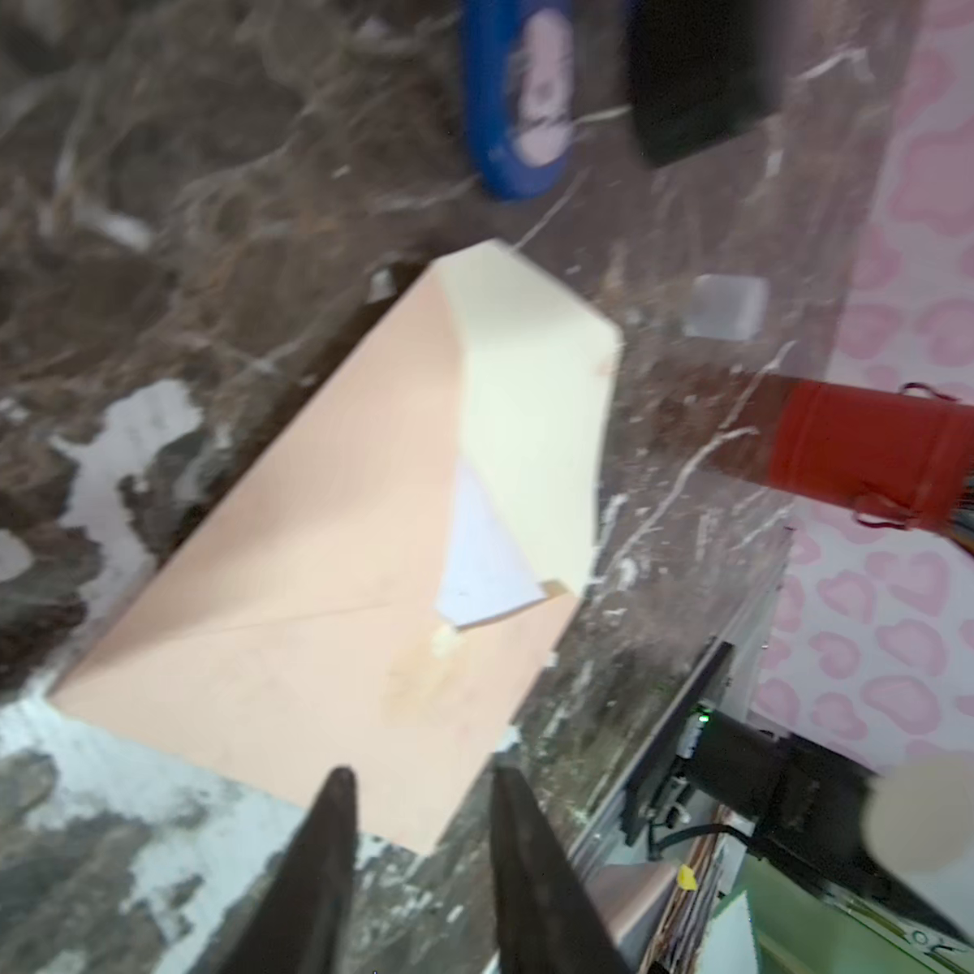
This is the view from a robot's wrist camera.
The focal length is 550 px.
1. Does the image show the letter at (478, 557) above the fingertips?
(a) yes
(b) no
(a) yes
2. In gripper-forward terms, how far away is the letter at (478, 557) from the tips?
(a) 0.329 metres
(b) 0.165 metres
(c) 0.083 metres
(c) 0.083 metres
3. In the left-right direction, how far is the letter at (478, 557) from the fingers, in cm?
Right by 2.0 centimetres
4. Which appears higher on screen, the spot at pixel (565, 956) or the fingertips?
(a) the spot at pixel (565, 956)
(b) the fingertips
(b) the fingertips
